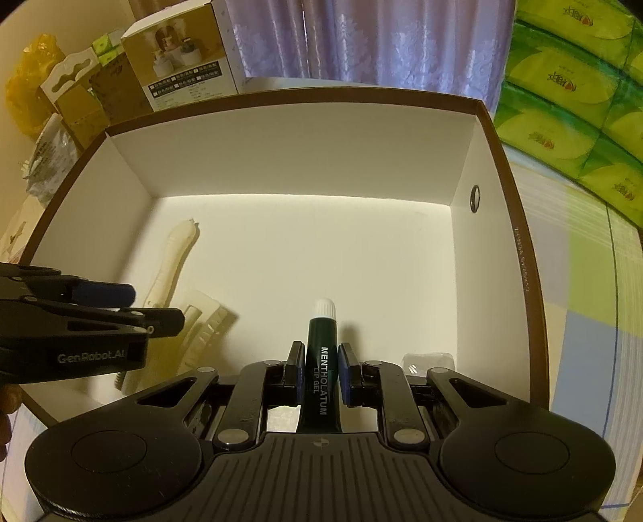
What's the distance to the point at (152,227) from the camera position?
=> 0.296 m
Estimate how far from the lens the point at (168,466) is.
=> 0.043 m
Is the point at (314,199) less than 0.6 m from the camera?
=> yes
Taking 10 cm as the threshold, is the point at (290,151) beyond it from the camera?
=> yes
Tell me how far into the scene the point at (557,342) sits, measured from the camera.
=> 0.192 m
